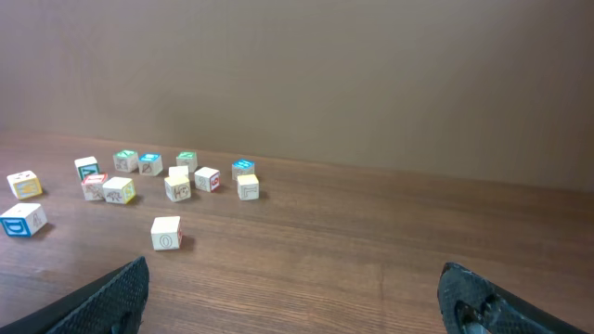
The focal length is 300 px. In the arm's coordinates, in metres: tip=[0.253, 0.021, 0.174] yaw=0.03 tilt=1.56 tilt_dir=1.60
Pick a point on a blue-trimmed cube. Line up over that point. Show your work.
Blue-trimmed cube: pixel (244, 166)
Where the gripper would land: below the image
Offset right in the image ≈ -0.081 m
Offset up in the image ≈ 0.409 m
Image right, in the arm's axes = (cos(yaw), sin(yaw)) = (cos(0.03), sin(0.03)) = (1.000, 0.030)
Image up, in the arm's axes = (-sin(yaw), cos(yaw)) = (-0.030, 1.000)
Move = offset right * image right + offset up * image up = -0.081 * (1.000, 0.030) + 0.409 * (-0.030, 1.000) = (-0.093, 0.407) m
New position = tip + move = (0.253, 0.021) + (-0.093, 0.407) = (0.160, 0.428) m
Length of the move = sqrt((-0.093)^2 + 0.407^2) = 0.417 m
Lined up before moving (within 0.02 m)? 0.417 >= 0.02, so no
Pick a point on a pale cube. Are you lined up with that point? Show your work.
Pale cube: pixel (165, 230)
Where the gripper would land: below the image
Offset right in the image ≈ -0.145 m
Offset up in the image ≈ 0.220 m
Image right, in the arm's axes = (cos(yaw), sin(yaw)) = (cos(0.03), sin(0.03)) = (1.000, 0.030)
Image up, in the arm's axes = (-sin(yaw), cos(yaw)) = (-0.030, 1.000)
Move = offset right * image right + offset up * image up = -0.145 * (1.000, 0.030) + 0.220 * (-0.030, 1.000) = (-0.152, 0.216) m
New position = tip + move = (0.253, 0.021) + (-0.152, 0.216) = (0.101, 0.237) m
Length of the move = sqrt((-0.152)^2 + 0.216^2) = 0.264 m
Lined up (within 0.02 m)? 0.264 >= 0.02, so no
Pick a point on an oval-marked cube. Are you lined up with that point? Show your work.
Oval-marked cube: pixel (23, 219)
Where the gripper would land: below the image
Offset right in the image ≈ -0.328 m
Offset up in the image ≈ 0.234 m
Image right, in the arm's axes = (cos(yaw), sin(yaw)) = (cos(0.03), sin(0.03)) = (1.000, 0.030)
Image up, in the arm's axes = (-sin(yaw), cos(yaw)) = (-0.030, 1.000)
Move = offset right * image right + offset up * image up = -0.328 * (1.000, 0.030) + 0.234 * (-0.030, 1.000) = (-0.335, 0.224) m
New position = tip + move = (0.253, 0.021) + (-0.335, 0.224) = (-0.082, 0.245) m
Length of the move = sqrt((-0.335)^2 + 0.224^2) = 0.403 m
Lined up (within 0.02 m)? 0.403 >= 0.02, so no
